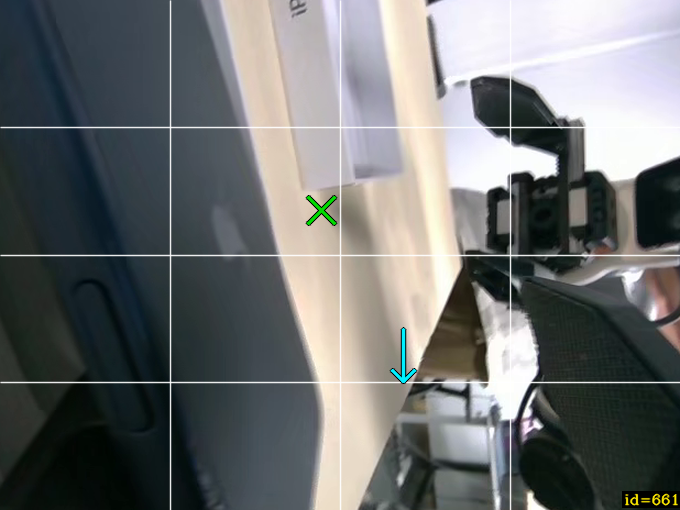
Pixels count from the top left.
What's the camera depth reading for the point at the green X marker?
Approx. 217 millimetres.
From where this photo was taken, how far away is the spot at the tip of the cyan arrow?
Approx. 322 millimetres.
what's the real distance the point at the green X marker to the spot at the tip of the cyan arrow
Approx. 167 millimetres.
